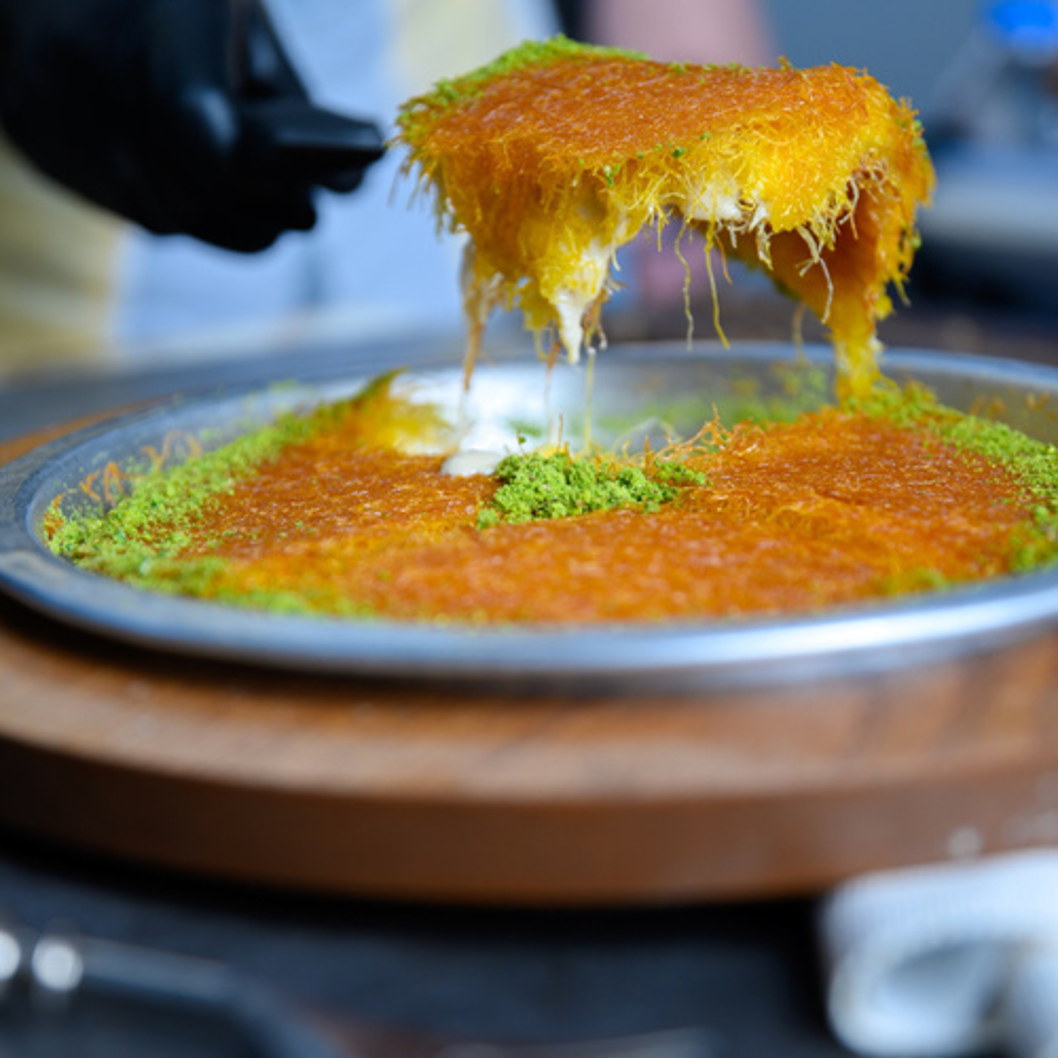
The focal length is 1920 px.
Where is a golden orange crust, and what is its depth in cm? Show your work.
Pixel: (667, 161)
Endpoints: (409, 157), (925, 199)
Span in pixels = √((925 - 409)² + (199 - 157)²) = 518 px
Actual span ≈ 11.0 cm
Distance from the camera = focal length · actual span / span in pixels = 1920 · 11.0 / 518 = 40.8 cm
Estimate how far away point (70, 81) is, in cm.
50.6
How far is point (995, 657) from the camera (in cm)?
30.6
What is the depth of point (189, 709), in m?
0.303
